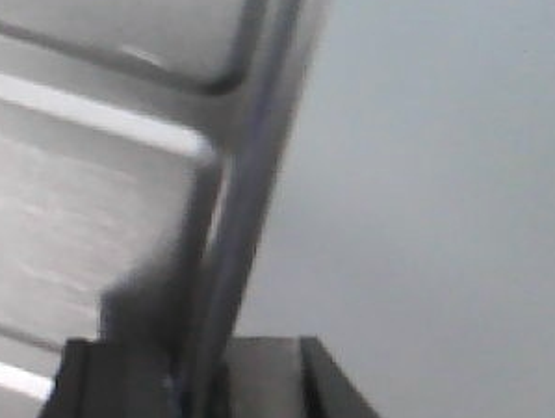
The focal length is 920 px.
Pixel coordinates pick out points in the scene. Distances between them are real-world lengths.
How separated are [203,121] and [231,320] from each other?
24 mm

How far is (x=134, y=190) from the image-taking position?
112 mm

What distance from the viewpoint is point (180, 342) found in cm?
11.6

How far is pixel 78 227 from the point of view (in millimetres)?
115

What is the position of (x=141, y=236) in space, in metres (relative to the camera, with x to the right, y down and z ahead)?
(-0.017, 0.004, 0.115)

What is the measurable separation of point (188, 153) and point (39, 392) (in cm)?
4.3

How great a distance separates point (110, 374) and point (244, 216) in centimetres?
2.4

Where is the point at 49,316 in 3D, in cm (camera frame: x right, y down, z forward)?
(-3.0, 1.4, 12.0)

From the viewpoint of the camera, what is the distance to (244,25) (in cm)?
10.2

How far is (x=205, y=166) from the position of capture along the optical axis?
0.11 metres

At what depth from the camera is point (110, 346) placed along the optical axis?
10.4 centimetres

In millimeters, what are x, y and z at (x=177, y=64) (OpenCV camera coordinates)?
(-12, -17, 105)

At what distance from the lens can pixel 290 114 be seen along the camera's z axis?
102 millimetres

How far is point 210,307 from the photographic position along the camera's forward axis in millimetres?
111

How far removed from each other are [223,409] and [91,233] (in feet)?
0.10

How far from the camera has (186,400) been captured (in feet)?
0.35

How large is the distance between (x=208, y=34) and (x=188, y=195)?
21 mm
